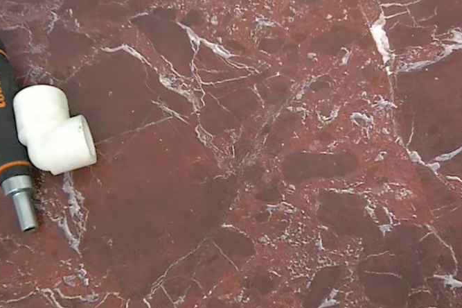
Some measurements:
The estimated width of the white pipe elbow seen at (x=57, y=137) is 4.8 cm.
